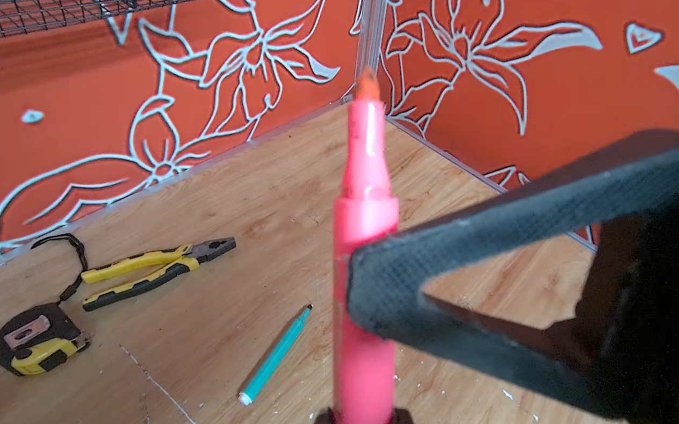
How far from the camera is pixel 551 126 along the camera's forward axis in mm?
595

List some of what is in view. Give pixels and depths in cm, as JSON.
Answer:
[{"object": "green pen", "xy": [276, 356], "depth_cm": 39.1}, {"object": "tape measure", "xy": [36, 340], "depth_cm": 36.7}, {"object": "pink-red pen", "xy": [364, 377], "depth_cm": 7.8}]

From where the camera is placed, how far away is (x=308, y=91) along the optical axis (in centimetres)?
73.9

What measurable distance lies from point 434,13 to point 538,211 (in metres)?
0.691

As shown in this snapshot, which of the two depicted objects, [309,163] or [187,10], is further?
[309,163]

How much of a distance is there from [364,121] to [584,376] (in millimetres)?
77

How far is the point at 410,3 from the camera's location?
2.245 feet

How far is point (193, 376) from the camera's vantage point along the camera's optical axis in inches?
15.18

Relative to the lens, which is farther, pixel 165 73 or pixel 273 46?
pixel 273 46

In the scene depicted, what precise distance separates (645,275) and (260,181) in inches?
21.87

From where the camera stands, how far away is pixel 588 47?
511 millimetres

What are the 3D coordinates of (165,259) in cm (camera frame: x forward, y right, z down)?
(46.3, -21.8, 5.6)

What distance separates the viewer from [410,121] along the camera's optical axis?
804mm

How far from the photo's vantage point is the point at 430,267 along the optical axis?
0.231ft

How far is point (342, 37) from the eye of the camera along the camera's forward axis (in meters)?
0.730

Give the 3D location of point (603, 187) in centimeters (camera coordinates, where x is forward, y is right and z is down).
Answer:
(6.8, 5.1, -0.4)

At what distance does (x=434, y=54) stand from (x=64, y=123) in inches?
23.51

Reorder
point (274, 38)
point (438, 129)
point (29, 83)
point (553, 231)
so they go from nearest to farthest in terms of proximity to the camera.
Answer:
point (553, 231) < point (29, 83) < point (274, 38) < point (438, 129)
